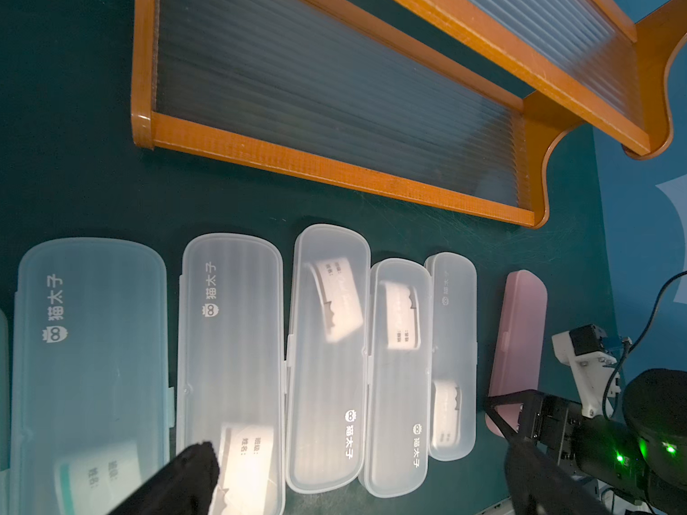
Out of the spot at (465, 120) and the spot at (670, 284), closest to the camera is the spot at (465, 120).
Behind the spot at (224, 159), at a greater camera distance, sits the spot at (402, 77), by 107 millimeters.
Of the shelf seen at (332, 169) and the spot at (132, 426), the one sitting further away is the shelf seen at (332, 169).
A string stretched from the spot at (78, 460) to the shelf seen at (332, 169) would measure 256 millimeters.
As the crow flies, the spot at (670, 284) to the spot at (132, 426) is 783 millimeters.
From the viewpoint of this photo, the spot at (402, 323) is 304 millimeters away.
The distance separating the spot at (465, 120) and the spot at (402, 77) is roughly 102 millimeters.
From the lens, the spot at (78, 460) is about 185 millimeters away.
